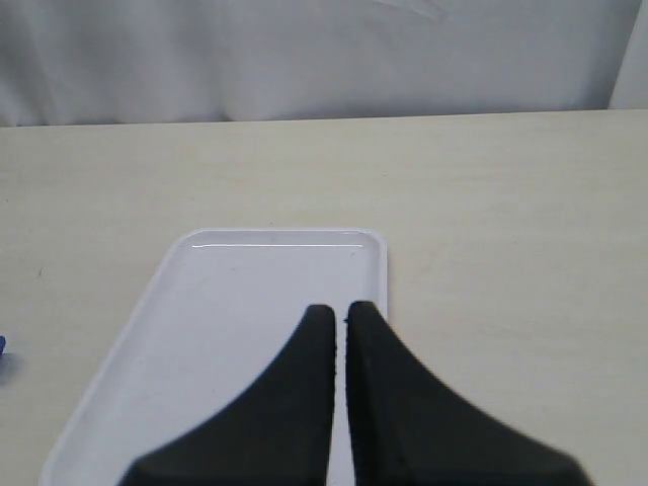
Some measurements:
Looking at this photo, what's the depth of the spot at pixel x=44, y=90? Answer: approximately 0.713 meters
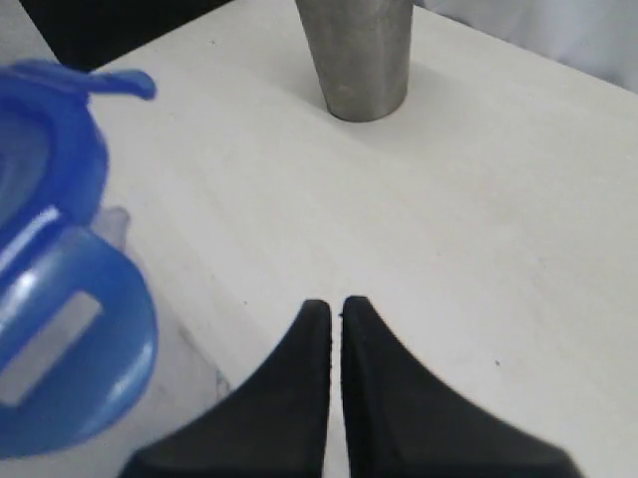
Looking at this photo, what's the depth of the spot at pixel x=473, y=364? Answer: approximately 0.226 meters
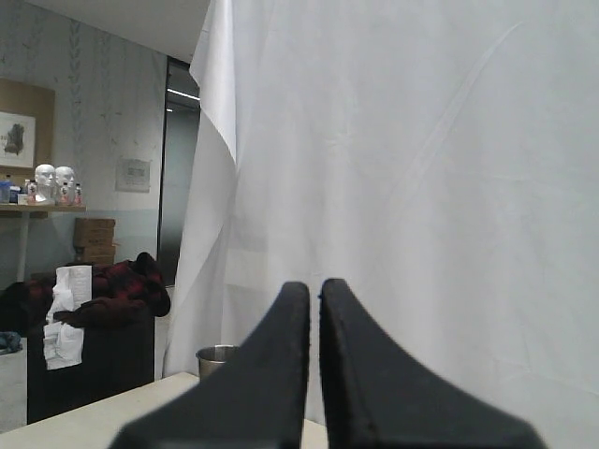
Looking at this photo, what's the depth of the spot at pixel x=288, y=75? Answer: approximately 0.895 meters
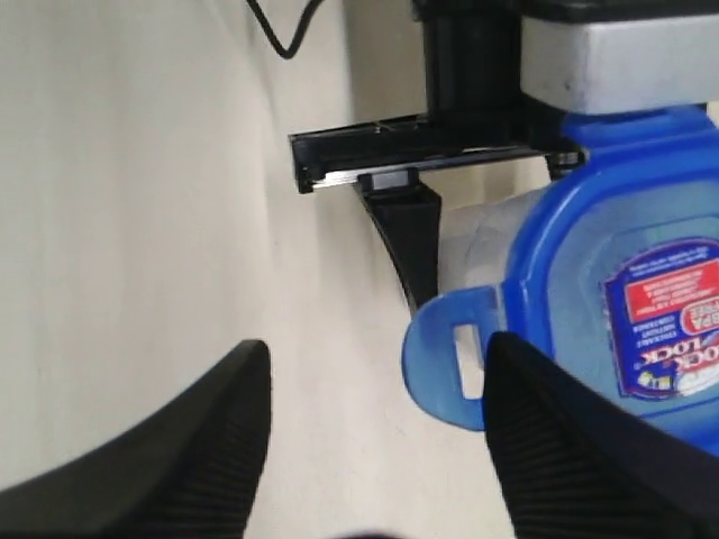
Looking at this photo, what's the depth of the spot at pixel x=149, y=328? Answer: approximately 0.279 meters
